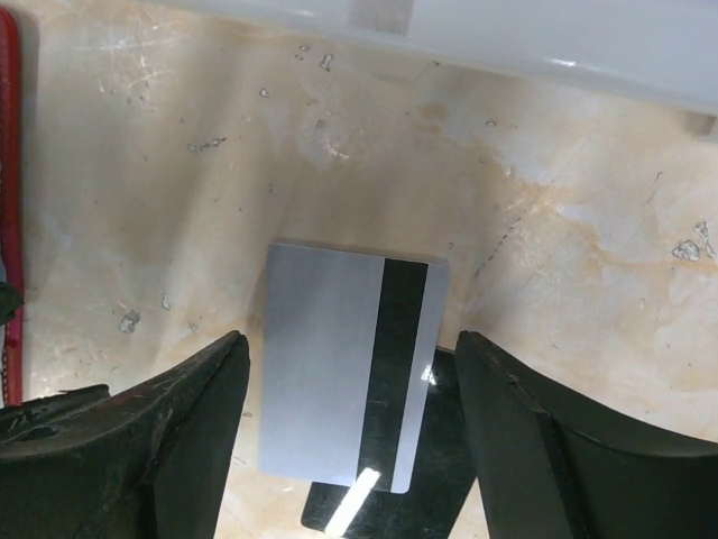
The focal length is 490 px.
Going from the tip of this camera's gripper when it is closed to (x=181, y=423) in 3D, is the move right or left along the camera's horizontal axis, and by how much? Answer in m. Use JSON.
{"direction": "left", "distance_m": 0.033}

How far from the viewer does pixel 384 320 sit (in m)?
0.151

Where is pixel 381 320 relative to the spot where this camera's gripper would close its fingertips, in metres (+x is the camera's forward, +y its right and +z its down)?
(0.002, 0.009, -0.006)

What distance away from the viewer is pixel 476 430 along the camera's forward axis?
126 mm

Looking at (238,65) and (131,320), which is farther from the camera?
(131,320)

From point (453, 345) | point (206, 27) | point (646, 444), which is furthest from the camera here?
point (453, 345)

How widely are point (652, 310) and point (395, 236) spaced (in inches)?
3.16

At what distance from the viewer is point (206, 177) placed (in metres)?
0.140

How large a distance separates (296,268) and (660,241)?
106 millimetres

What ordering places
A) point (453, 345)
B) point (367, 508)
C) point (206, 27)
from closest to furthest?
point (206, 27), point (453, 345), point (367, 508)

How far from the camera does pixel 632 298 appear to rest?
0.465ft

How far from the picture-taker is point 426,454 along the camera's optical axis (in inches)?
6.54

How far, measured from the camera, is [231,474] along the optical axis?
176 millimetres

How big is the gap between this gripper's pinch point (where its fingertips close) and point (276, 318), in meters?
0.026

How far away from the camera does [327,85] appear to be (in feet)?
0.425

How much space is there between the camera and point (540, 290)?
0.143m

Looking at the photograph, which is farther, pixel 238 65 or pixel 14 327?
pixel 14 327

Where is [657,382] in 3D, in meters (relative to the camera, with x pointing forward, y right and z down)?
(0.150, 0.095, 0.036)

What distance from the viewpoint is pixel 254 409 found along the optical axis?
0.166 meters

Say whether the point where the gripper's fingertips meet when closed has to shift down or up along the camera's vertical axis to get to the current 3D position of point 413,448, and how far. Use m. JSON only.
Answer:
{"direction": "down", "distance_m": 0.040}

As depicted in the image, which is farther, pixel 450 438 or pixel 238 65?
pixel 450 438

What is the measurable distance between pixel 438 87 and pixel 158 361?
0.123 meters

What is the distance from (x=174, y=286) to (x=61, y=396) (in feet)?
0.140

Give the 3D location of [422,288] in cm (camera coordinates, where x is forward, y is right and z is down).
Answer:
(14.6, 1.9, 0.6)

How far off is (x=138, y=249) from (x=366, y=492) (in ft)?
0.374

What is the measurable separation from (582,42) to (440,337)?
89 mm

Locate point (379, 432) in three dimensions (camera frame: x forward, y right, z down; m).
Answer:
(0.165, 0.007, 0.056)
